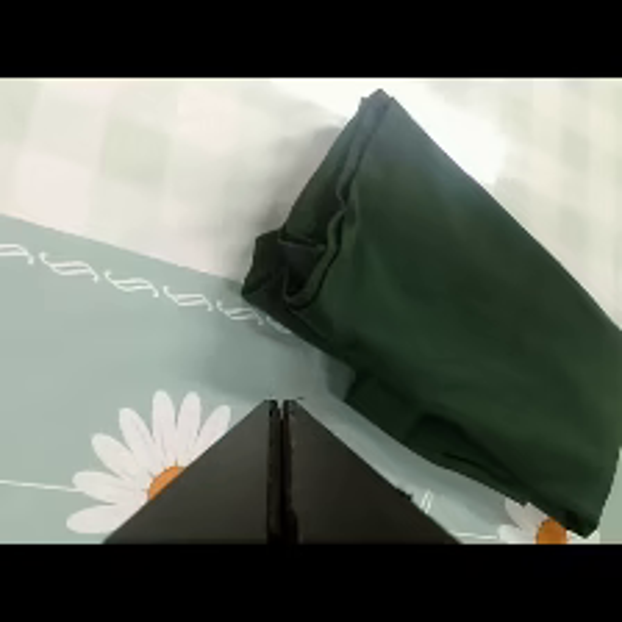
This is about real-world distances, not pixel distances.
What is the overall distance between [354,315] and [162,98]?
0.575 feet

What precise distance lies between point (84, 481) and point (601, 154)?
21.47 inches

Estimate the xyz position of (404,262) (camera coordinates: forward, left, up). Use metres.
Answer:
(0.433, -0.074, 0.039)

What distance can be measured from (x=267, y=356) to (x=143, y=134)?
15.2 cm

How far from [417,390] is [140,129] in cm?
23.3

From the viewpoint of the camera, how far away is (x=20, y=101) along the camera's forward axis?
14.11 inches

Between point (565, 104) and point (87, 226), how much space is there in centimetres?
46.1

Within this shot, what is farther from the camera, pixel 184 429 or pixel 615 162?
pixel 615 162

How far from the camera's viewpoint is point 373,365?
0.423 metres

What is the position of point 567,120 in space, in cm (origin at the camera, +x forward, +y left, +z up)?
(60.9, -25.4, 18.4)

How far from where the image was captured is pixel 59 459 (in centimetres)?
34.0

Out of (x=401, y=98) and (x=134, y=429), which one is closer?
(x=134, y=429)

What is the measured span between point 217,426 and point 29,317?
12.0 cm

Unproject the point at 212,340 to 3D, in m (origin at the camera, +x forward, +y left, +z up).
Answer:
(0.395, 0.046, -0.011)

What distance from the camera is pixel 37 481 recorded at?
0.333m

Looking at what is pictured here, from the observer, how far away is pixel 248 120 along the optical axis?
16.99 inches

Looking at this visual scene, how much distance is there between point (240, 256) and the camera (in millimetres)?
413

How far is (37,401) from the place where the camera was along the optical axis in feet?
1.112

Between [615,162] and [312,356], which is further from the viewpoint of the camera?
[615,162]

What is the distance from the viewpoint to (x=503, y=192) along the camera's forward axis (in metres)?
0.550

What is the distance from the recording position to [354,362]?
1.401 ft
